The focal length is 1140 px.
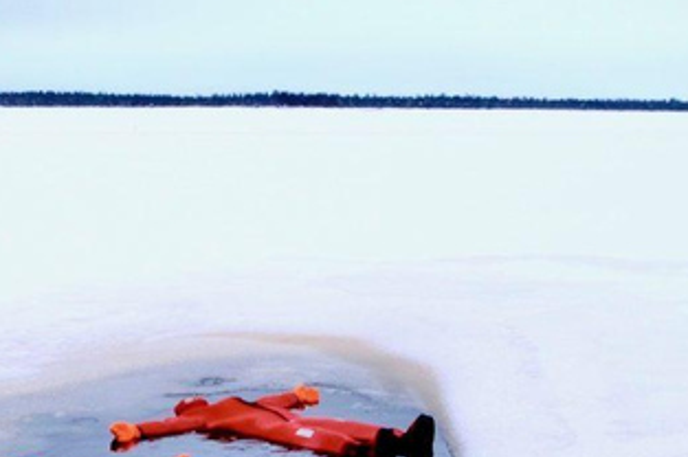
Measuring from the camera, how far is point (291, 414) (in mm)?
8399

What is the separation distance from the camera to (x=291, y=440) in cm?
802

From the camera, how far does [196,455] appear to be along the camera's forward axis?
25.7ft

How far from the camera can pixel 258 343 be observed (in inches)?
429

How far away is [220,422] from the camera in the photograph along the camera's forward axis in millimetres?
8237

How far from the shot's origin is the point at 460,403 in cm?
880

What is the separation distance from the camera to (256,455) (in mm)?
7921

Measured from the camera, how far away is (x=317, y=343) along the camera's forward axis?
1094cm
